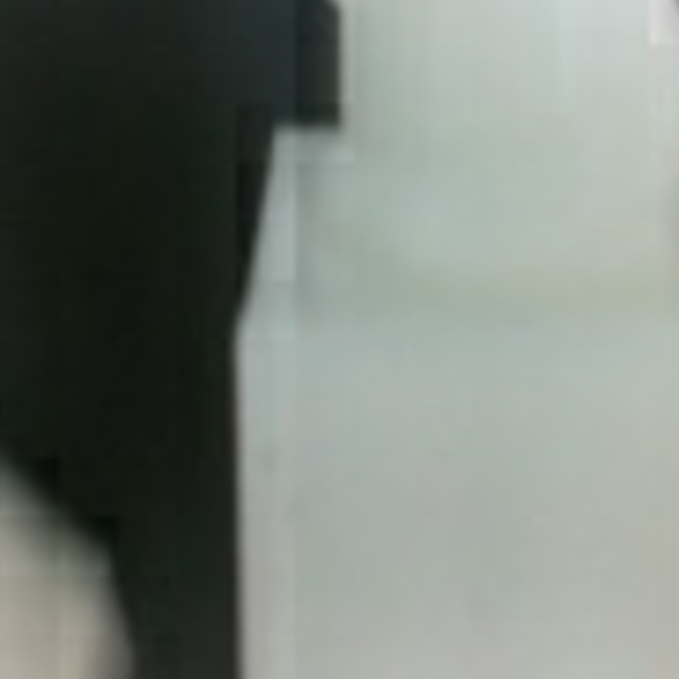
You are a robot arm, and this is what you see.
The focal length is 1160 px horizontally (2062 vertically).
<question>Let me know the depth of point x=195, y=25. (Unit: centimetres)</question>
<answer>13.2 cm</answer>
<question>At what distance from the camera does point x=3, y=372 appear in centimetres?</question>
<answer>13.8 cm</answer>
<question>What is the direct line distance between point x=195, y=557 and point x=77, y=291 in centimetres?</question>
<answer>2.2 cm</answer>
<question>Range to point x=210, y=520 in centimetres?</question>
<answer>14.0 cm</answer>
